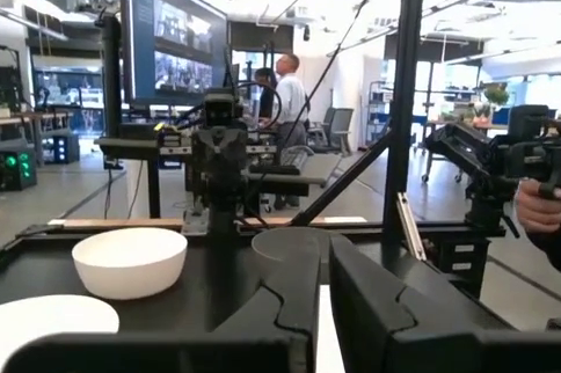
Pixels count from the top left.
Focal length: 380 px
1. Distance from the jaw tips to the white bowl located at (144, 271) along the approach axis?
Looking down the gripper's axis, the fingertips are behind the white bowl located at (144, 271) by 33.2 centimetres.
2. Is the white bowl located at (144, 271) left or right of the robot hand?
In this image, the white bowl located at (144, 271) sits on the gripper's left.
